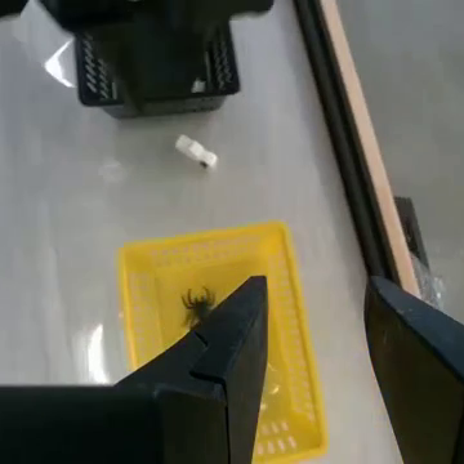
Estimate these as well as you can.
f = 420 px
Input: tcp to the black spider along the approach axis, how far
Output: 18 centimetres
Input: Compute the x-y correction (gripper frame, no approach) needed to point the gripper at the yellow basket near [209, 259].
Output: 7 centimetres left / 7 centimetres down
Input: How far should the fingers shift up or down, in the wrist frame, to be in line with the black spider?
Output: 11 centimetres down
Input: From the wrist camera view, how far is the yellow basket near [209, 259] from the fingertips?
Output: 21 centimetres
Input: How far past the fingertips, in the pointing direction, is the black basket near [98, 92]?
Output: 22 centimetres
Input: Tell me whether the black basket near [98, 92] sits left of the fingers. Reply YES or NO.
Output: YES
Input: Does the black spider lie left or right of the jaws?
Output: left
